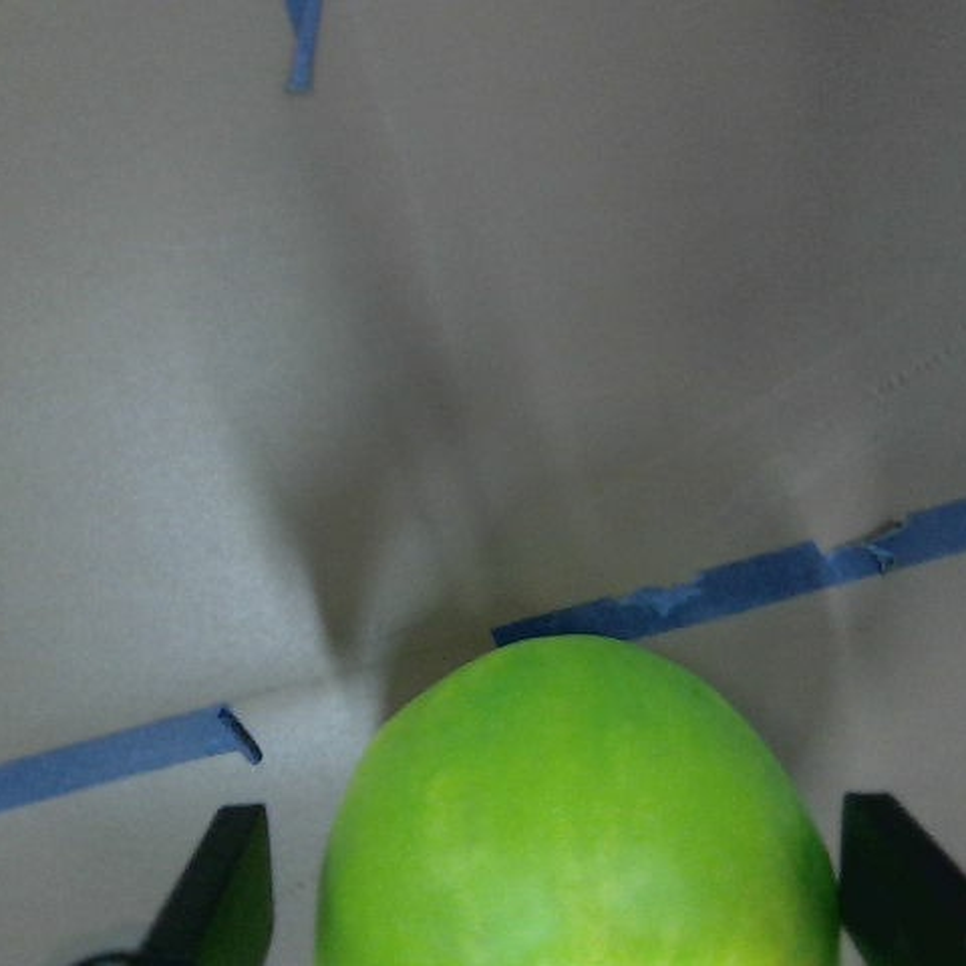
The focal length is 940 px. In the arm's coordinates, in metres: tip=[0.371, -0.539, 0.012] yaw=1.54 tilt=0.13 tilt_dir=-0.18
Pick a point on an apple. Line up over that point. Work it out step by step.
Apple: pixel (570, 806)
Spot straight below the gripper: (543, 766)
Offset right in the image ≈ 0.001 m
Offset up in the image ≈ 0.023 m (measured parallel to the ground, though from here the point appears below the landing spot)
Image right, in the arm's axes = (cos(yaw), sin(yaw)) = (cos(1.54), sin(1.54)) = (0.031, 1.000)
Image up, in the arm's axes = (-sin(yaw), cos(yaw)) = (-1.000, 0.031)
Move = offset right × image right + offset up × image up = 0.001 × (0.031, 1.000) + 0.023 × (-1.000, 0.031) = (-0.023, 0.002) m
New position = tip + move = (0.371, -0.539) + (-0.023, 0.002) = (0.348, -0.537) m
Length of the move = √((-0.023)² + 0.002²) = 0.023 m
Lined up to begin with (within 0.02 m)? 0.023 ≥ 0.02, so no
